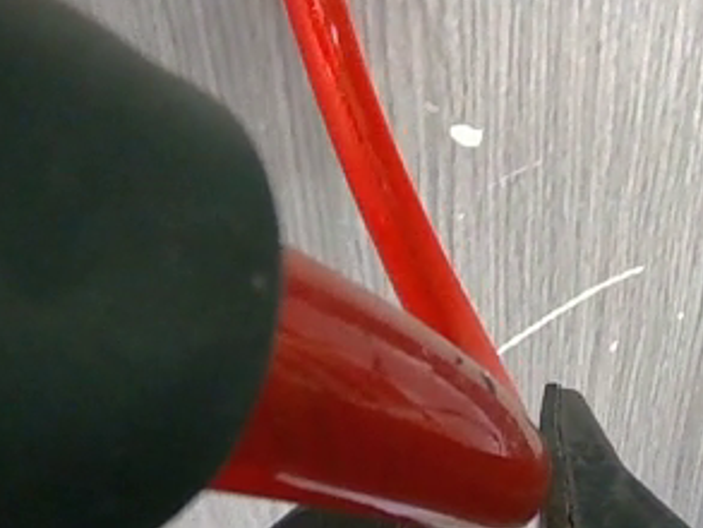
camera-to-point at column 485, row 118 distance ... 241 mm
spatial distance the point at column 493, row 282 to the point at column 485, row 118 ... 54 mm
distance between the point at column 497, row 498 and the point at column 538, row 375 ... 213 mm
